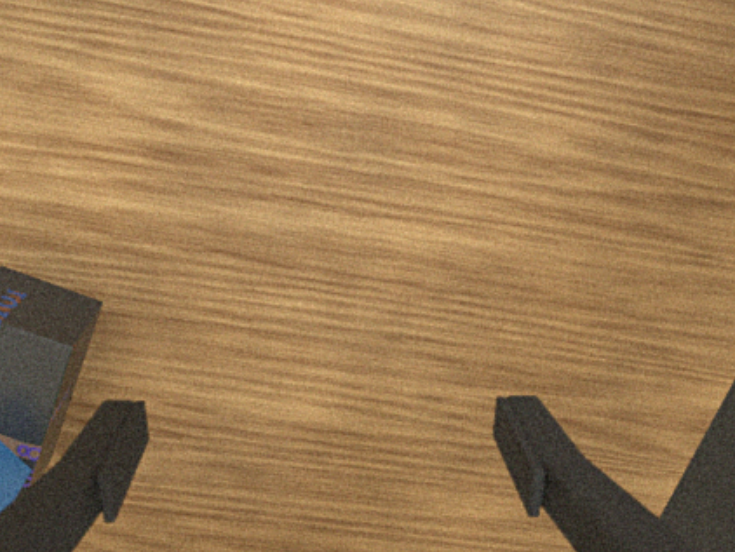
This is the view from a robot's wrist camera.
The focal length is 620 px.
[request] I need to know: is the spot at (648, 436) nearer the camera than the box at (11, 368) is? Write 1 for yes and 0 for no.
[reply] 0
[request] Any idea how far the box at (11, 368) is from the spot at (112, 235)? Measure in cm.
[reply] Taking depth into account, the box at (11, 368) and the spot at (112, 235) are 6.9 centimetres apart.
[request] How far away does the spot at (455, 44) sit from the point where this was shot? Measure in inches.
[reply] The camera sees the spot at (455, 44) at a depth of 9.7 inches.
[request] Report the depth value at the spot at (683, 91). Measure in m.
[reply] The range from the camera to the spot at (683, 91) is 0.263 metres.
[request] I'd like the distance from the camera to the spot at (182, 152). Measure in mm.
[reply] The camera sees the spot at (182, 152) at a depth of 257 millimetres.
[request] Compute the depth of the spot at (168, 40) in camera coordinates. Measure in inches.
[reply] Along the camera's viewing axis, the spot at (168, 40) is 9.4 inches out.
